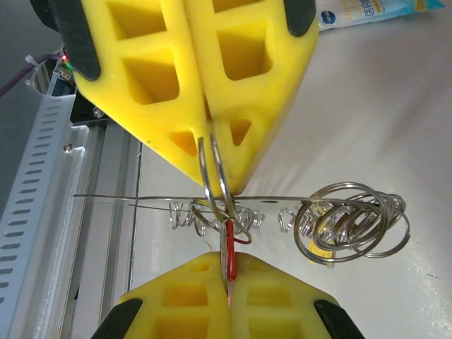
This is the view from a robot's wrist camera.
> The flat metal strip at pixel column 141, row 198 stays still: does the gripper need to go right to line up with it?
no
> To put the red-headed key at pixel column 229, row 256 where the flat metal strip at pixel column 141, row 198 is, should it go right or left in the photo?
left
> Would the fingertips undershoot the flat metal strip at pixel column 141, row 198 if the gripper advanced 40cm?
no
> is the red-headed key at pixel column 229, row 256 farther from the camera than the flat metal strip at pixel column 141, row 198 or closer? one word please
closer
